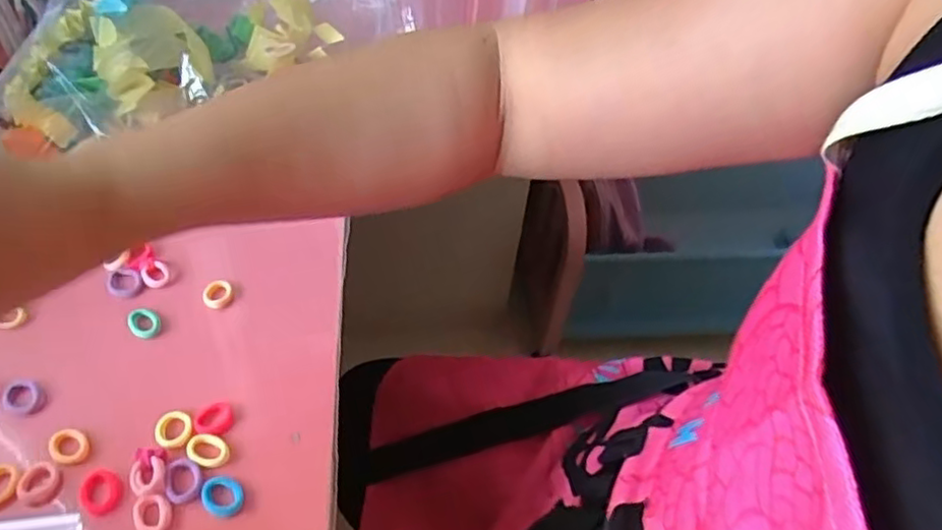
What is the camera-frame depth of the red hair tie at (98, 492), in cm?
32.5
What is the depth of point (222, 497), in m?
0.323
